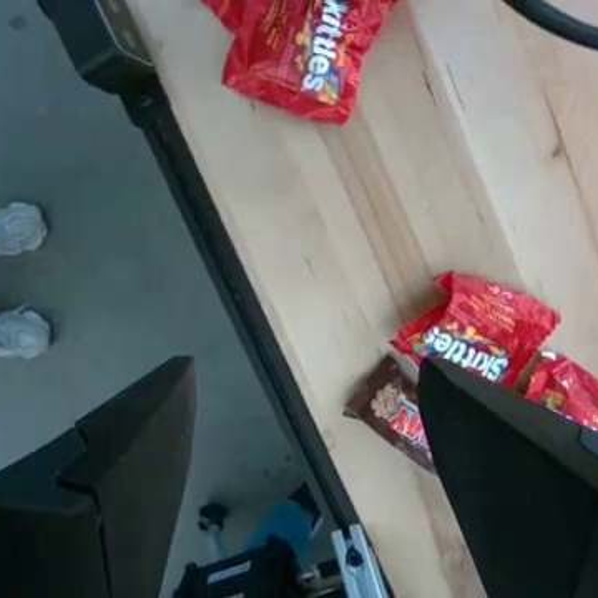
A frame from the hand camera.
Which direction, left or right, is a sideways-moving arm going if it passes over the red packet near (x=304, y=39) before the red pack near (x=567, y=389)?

right

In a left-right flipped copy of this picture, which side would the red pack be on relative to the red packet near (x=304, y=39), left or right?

left

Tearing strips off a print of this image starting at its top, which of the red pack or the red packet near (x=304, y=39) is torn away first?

the red packet

